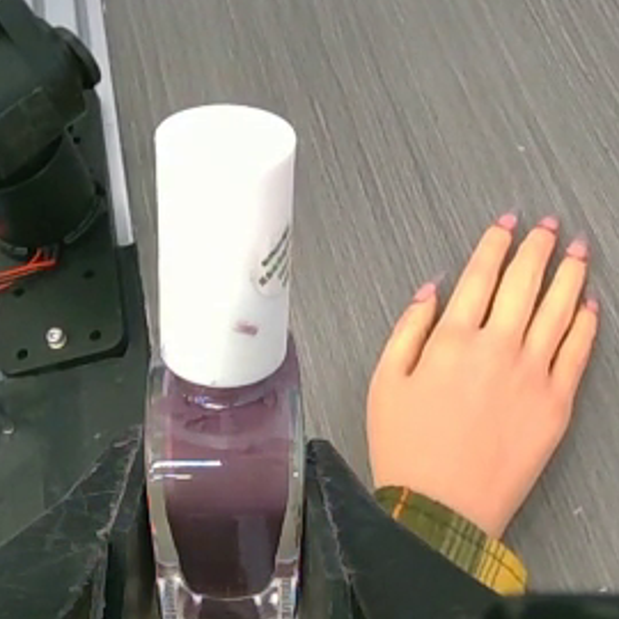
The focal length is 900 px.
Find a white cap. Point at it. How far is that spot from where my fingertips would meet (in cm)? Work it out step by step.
Where the fingertips would meet: at (234, 456), depth ≈ 14.9 cm
White cap: at (225, 154), depth ≈ 9.4 cm
Forward = object depth - fingertip depth = 9.4 - 14.9 = -5.5 cm
Right of the fingertips ≈ 0.0 cm
Down from the fingertips ≈ -3.8 cm
Straight-line distance = √(forward² + right² + down²) = √((-5.5)² + 0.0² + (-3.8)²) = 6.7 cm
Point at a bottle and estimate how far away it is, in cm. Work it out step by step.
Pixel: (225, 406)
Edge pixels: (152, 366), (296, 366)
Apparent span = 296 - 152 = 144 px
Actual span ≈ 1.9 cm
Depth = focal length × actual span / apparent span = 900 × 1.9 / 144 = 11.9 cm
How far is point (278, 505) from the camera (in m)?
0.111
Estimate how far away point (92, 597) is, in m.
0.079
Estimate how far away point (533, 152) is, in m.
0.481
